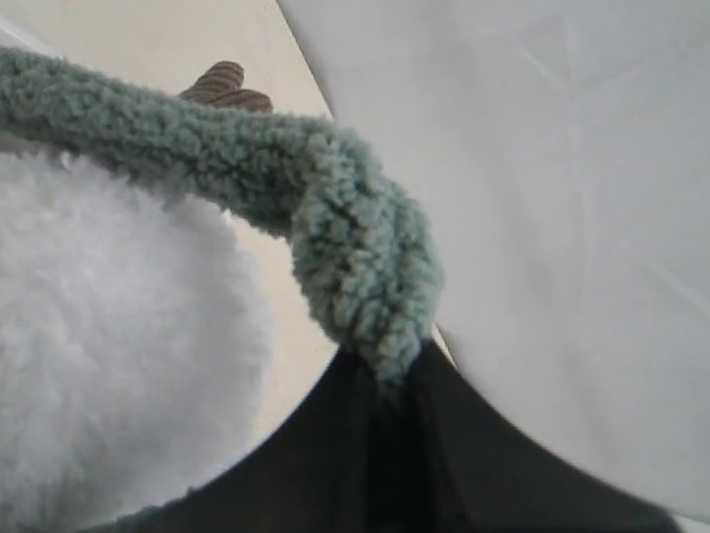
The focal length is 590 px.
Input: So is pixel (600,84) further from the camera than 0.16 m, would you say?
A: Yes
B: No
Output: A
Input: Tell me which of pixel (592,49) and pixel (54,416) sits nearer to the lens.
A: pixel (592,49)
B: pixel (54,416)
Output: B
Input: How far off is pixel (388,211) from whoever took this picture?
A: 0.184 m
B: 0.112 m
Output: B
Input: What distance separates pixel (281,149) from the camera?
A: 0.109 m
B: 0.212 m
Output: A
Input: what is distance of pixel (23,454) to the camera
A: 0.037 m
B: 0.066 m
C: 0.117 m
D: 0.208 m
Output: C
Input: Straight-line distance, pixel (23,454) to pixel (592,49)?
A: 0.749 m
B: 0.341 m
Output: B
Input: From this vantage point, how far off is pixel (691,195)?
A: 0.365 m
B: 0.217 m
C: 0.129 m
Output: A
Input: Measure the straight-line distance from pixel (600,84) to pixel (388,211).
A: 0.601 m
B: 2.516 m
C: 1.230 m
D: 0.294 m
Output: D
